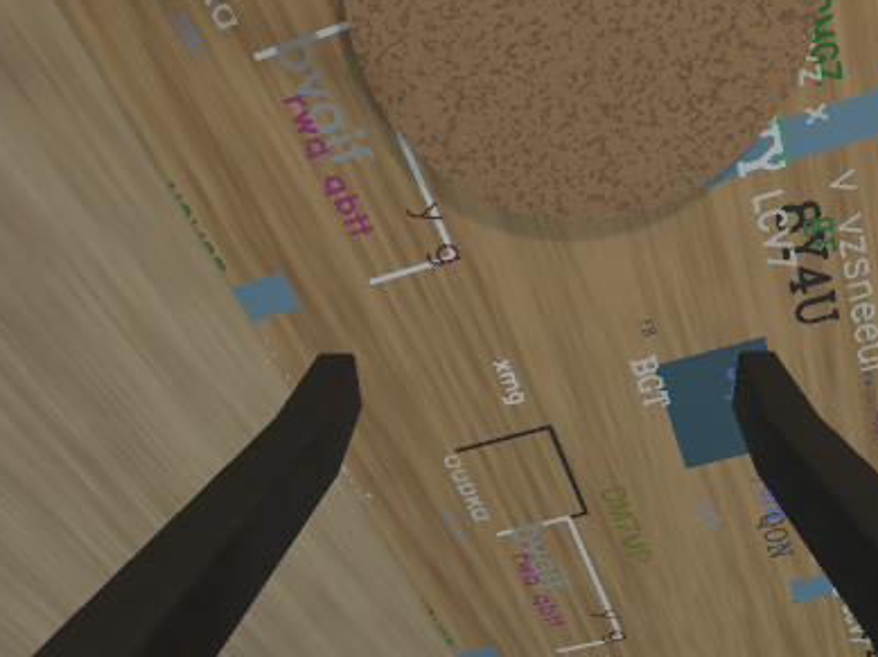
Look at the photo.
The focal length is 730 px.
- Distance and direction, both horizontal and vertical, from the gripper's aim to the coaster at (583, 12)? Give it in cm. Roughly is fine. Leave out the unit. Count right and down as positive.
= 1, -5
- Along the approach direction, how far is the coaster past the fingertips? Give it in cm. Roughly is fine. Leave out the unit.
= 7
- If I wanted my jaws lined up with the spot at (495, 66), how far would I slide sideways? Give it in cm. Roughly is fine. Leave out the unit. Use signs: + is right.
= -1
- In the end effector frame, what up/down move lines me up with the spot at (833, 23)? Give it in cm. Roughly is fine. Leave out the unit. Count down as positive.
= -5
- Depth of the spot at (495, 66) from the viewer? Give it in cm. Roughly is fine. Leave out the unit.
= 17
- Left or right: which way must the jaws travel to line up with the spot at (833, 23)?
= right
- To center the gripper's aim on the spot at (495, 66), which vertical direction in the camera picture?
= up
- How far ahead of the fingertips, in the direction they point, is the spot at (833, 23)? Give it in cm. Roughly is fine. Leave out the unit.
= 7
